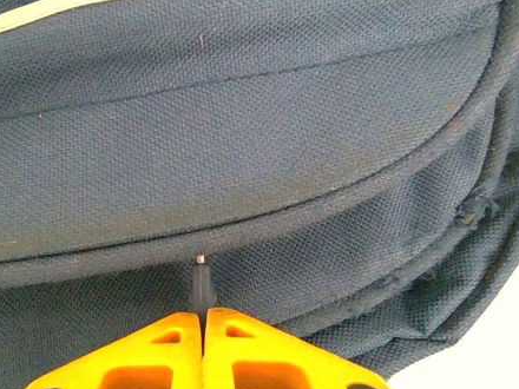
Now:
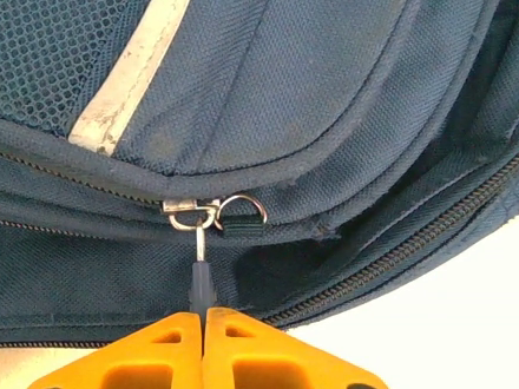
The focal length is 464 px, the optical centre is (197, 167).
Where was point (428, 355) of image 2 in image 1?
out of view
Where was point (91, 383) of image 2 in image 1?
on the gripper
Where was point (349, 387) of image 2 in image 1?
on the gripper
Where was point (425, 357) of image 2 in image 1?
out of view
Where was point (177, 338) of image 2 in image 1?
on the gripper
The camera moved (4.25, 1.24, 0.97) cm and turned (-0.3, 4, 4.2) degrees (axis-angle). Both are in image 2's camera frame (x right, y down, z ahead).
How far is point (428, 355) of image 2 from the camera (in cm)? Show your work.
In image 1: out of view, so can't triangulate
Depth ≈ 17.3 cm
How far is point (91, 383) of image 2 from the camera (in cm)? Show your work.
In image 1: it moves with the camera, so can't triangulate
Depth ≈ 6.5 cm
